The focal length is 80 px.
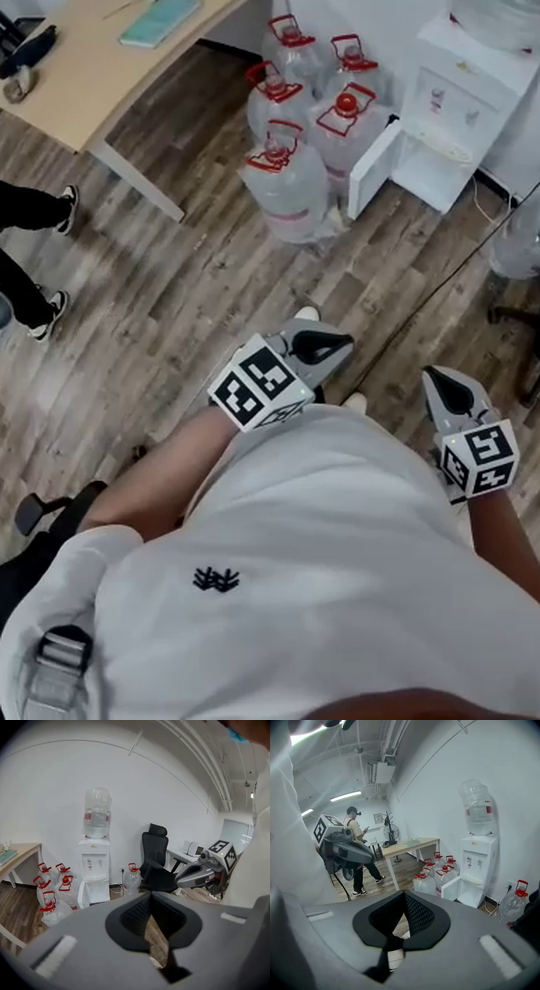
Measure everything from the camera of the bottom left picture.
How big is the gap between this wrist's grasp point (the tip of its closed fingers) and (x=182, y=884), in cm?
11.4

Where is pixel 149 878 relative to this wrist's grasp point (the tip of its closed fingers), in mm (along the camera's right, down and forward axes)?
(159, 277, 936)

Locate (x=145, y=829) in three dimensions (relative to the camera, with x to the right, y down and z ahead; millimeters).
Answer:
(154, -391, 1192)

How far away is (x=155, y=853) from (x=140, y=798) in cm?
85.6

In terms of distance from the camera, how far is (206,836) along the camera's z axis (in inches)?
79.20

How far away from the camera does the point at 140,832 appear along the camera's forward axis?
1185 mm

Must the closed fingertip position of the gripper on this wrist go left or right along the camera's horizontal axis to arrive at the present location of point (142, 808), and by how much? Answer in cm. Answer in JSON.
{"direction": "right", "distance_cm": 6.9}

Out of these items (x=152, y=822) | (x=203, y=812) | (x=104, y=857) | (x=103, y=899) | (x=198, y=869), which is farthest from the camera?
(x=203, y=812)

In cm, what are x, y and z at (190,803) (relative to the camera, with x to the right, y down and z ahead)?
(121.5, -118.6, 133.0)

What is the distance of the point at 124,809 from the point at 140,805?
236 mm

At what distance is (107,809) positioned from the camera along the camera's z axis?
717mm

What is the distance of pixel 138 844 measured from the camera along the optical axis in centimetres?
124.0

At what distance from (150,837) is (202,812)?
1.954 m

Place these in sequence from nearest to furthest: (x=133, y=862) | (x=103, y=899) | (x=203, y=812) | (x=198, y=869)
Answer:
(x=198, y=869) < (x=103, y=899) < (x=133, y=862) < (x=203, y=812)

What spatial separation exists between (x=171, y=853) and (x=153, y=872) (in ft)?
1.817

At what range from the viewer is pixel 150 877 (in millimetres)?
1065

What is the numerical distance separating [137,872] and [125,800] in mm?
996

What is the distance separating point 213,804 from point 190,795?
68.78 inches

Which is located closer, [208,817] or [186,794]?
[186,794]

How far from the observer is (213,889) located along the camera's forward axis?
0.158 metres

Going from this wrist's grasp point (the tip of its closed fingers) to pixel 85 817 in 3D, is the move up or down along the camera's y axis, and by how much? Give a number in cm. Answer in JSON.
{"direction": "up", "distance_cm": 39.9}

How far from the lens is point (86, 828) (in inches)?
28.17

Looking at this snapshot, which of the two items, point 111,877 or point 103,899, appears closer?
point 103,899

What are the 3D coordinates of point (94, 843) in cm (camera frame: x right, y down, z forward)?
(-38.3, -10.0, 72.7)

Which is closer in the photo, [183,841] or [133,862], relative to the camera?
[133,862]

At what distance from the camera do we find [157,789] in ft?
3.324

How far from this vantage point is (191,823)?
1.525m
